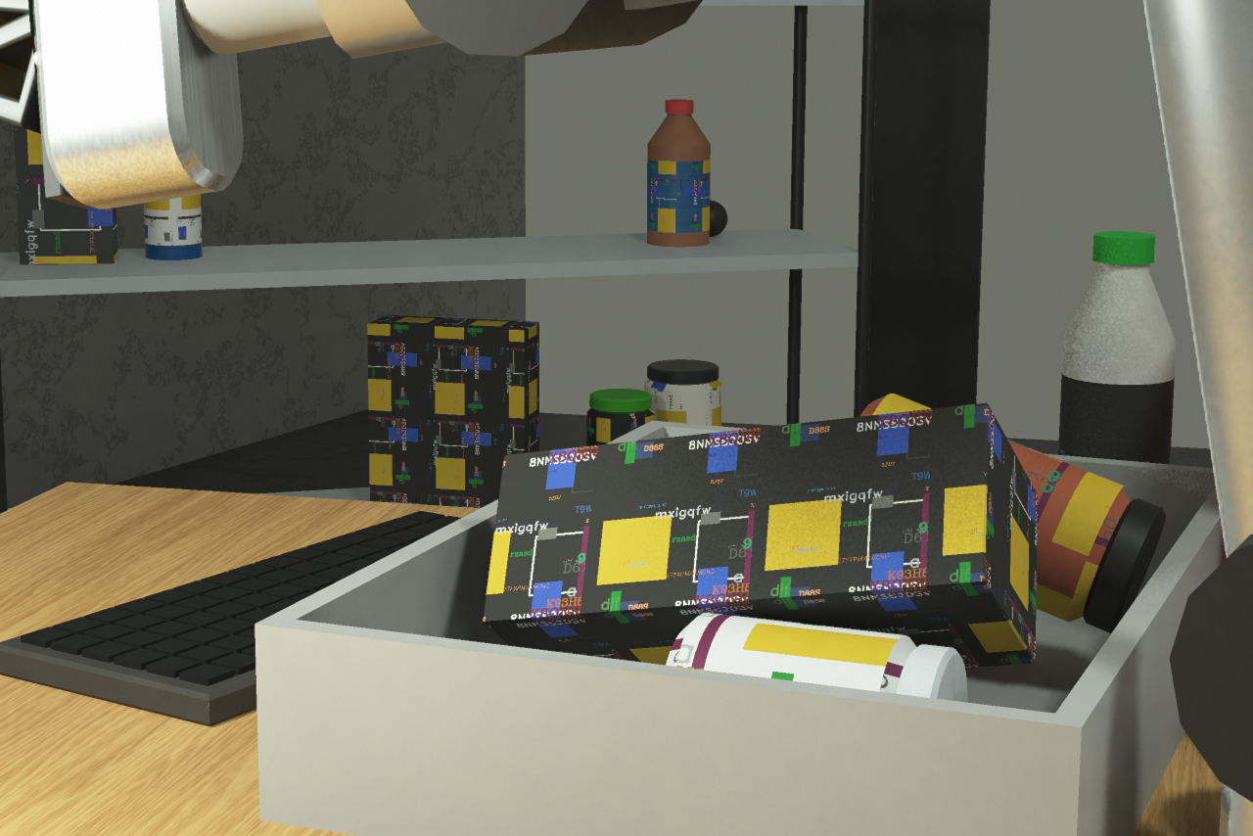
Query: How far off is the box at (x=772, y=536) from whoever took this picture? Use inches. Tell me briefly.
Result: Roughly 36.8 inches.
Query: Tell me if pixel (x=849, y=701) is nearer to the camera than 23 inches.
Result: No.
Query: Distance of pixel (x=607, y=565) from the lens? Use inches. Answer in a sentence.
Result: It's 37.7 inches away.
